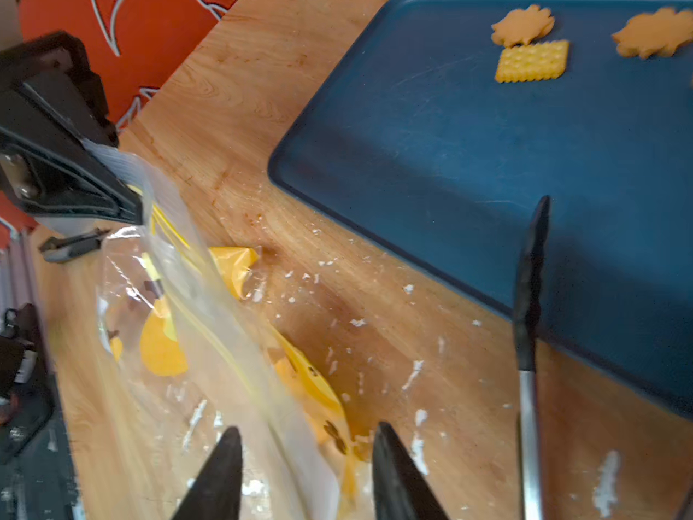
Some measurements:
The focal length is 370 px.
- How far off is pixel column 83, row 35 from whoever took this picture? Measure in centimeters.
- approx. 54.1cm
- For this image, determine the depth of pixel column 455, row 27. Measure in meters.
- approx. 0.368m
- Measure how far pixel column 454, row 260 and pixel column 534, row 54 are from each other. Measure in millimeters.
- approx. 175mm
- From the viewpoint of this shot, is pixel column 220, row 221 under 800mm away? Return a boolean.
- true
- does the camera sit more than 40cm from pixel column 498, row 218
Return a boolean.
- false
